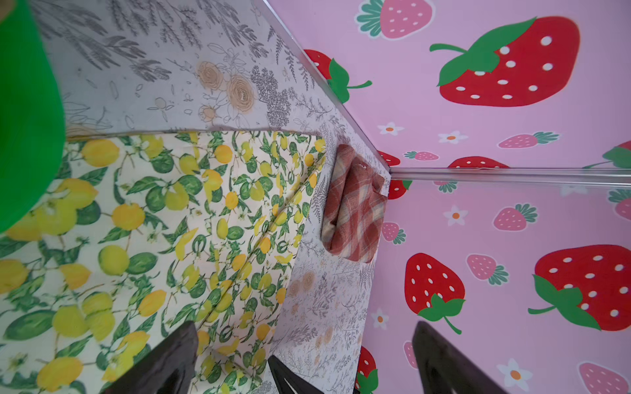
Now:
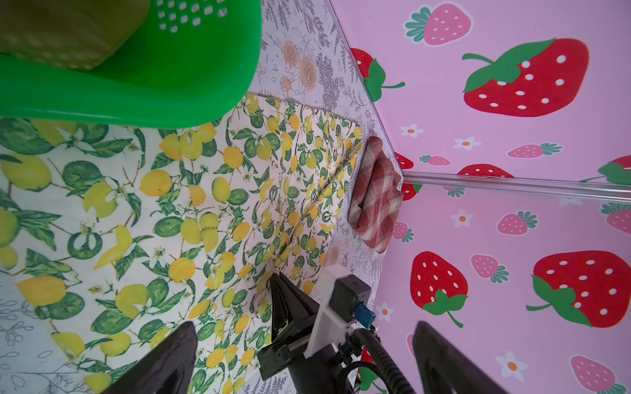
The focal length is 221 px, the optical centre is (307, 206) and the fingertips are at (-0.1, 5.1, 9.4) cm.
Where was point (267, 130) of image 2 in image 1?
[179, 173]
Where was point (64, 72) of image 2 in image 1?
out of view
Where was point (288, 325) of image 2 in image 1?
out of view
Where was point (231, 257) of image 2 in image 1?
[141, 336]
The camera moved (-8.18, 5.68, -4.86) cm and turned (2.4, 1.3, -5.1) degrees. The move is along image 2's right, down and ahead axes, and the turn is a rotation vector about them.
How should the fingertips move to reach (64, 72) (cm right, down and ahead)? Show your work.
Same point in image 1: out of view, so can't triangulate
Depth ~ 8.7 cm
Right of the camera ~ -9.6 cm
Down from the camera ~ -5.0 cm
From the fingertips = (right, down, depth) - fingertips = (-9.6, -5.0, 8.7) - (-0.1, 5.1, 9.4) = (-9.5, -10.1, -0.7) cm
Would closing now pinch that exact spot? no
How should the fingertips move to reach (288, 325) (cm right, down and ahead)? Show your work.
Same point in image 1: out of view, so can't triangulate
Depth ~ 24.8 cm
Right of the camera ~ -2.1 cm
Down from the camera ~ 12.5 cm
From the fingertips = (right, down, depth) - fingertips = (-2.1, 12.5, 24.8) - (-0.1, 5.1, 9.4) = (-2.0, 7.4, 15.4) cm
Would closing now pinch that exact spot? no
